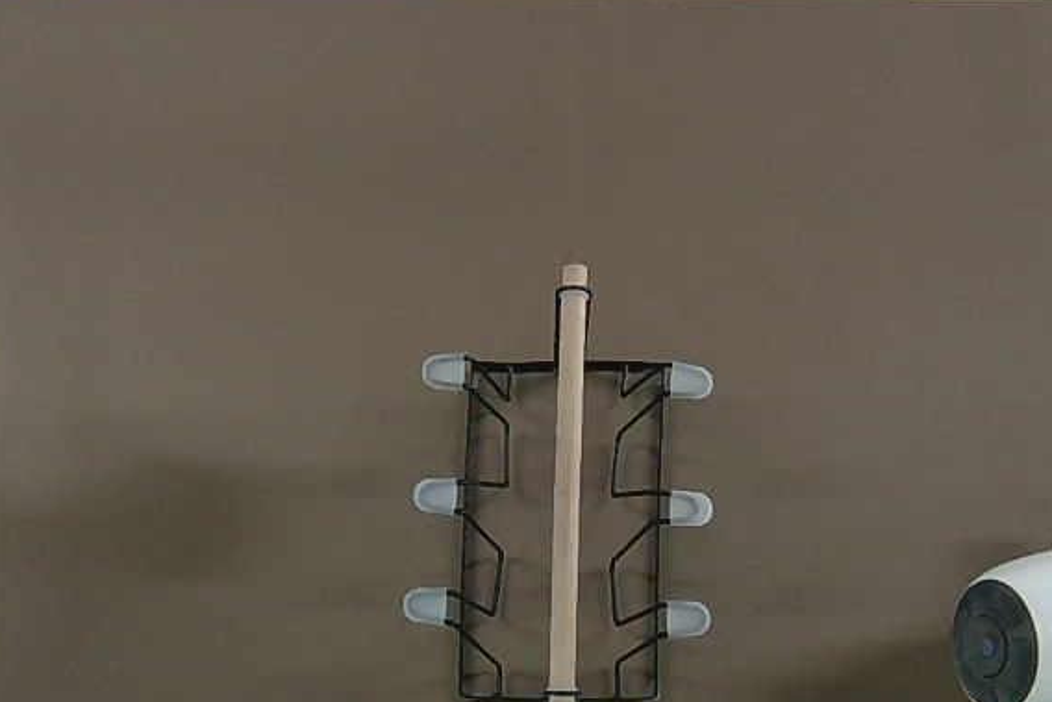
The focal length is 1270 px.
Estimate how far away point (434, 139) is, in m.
0.89
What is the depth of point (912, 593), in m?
0.85
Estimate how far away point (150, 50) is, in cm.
89.4
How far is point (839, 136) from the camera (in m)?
0.89
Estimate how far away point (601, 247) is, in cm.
88.2
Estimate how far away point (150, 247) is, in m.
0.88
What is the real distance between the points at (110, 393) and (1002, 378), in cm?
61.5
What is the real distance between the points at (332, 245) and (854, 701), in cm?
47.3
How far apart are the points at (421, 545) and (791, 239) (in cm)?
33.2
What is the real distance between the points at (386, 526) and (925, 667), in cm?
37.3
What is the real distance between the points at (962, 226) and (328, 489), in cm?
47.4
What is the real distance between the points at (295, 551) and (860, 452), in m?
0.39
